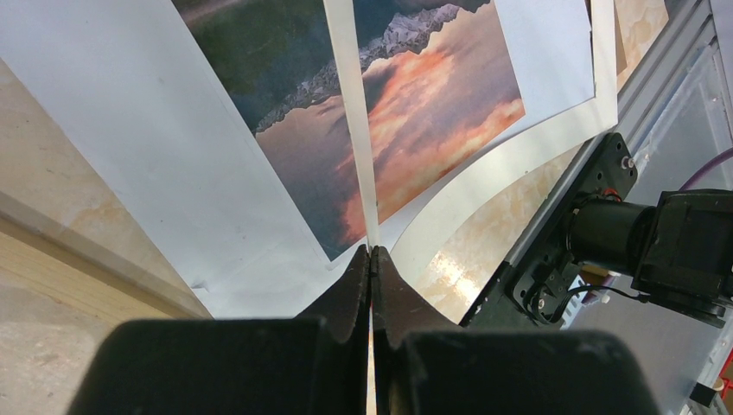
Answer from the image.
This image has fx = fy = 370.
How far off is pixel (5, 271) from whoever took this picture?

Looks like 16.6 cm.

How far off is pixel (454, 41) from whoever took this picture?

Looks like 26.0 cm.

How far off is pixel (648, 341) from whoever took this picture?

Looks like 48.8 cm.

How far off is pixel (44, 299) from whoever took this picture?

Looks like 17.4 cm.

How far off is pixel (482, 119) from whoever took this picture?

Looks like 28.6 cm.

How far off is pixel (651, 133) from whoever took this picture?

Looks like 40.7 cm.

